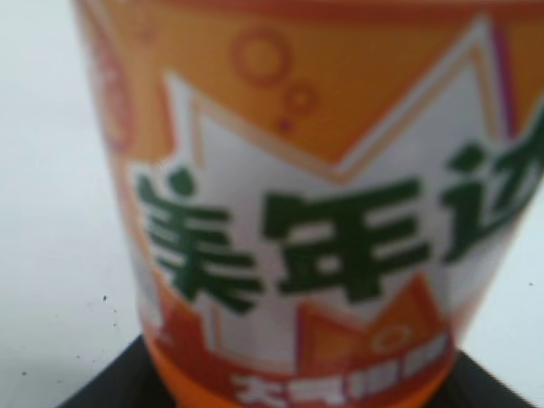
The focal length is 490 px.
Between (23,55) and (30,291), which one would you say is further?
(23,55)

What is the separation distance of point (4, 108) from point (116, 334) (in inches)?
7.48

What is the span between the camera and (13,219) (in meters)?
0.241

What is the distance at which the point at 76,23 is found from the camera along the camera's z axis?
1.330 ft

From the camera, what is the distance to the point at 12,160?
274mm

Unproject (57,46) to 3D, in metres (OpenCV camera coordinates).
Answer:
(-0.160, -0.117, 0.375)

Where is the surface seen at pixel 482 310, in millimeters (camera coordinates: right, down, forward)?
(89, 45, 211)

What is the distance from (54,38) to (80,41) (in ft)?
0.064

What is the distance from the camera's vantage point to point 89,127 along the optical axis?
30.1 centimetres

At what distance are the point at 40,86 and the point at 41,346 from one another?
204 millimetres

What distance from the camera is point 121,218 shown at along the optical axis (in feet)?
0.813

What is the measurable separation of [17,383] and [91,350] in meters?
0.026

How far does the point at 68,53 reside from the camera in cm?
36.8

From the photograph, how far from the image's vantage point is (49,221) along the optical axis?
24.2cm

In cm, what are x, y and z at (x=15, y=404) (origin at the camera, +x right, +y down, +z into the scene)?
(-8.9, 6.9, 17.5)

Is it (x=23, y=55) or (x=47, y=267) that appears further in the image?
(x=23, y=55)

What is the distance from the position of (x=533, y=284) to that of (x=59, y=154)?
0.822ft

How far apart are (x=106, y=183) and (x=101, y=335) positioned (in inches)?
3.76

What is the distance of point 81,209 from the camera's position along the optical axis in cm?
25.0

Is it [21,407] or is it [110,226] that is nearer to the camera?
[21,407]

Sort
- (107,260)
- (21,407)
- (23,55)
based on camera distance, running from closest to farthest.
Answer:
(21,407), (107,260), (23,55)

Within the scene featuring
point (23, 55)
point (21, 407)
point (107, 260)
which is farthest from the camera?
point (23, 55)

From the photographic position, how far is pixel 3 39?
377 millimetres
